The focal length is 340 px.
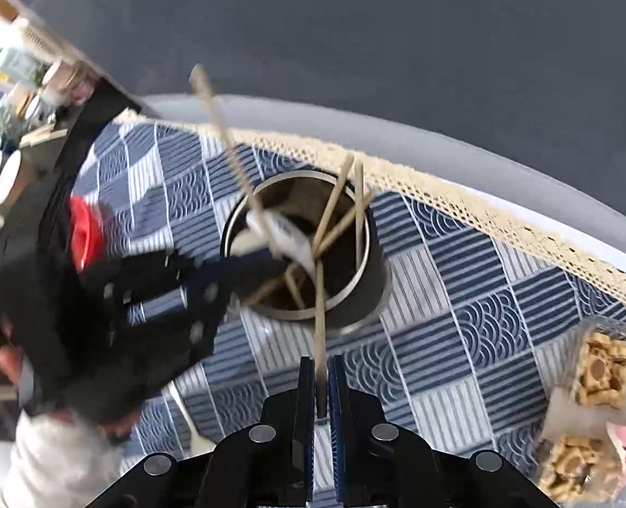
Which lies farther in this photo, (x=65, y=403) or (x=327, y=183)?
(x=327, y=183)

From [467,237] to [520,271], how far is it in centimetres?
7.1

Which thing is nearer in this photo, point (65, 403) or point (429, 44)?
point (65, 403)

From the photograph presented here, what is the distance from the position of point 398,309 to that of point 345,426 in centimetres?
27.3

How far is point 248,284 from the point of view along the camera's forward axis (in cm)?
19.1

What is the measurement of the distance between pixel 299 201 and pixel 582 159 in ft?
0.968

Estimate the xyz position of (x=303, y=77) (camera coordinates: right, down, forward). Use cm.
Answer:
(-1.1, -21.1, 36.3)

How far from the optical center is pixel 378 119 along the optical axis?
393mm

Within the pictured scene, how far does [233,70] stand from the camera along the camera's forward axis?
0.394 meters

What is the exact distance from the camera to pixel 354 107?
0.389 m

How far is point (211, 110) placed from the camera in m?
0.474

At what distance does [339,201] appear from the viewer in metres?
0.220

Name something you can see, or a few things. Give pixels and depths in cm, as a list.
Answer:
- white spoon (284, 237): 23.0 cm
- blue patterned tablecloth (468, 346): 31.3 cm
- steel utensil cup (368, 270): 21.2 cm

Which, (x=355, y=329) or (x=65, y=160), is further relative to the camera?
(x=65, y=160)

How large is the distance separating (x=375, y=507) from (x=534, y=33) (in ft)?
1.534

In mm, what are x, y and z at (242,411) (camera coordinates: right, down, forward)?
(-83, 182, 355)

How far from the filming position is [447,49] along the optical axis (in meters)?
0.232

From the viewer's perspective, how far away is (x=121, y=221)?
46.7 centimetres
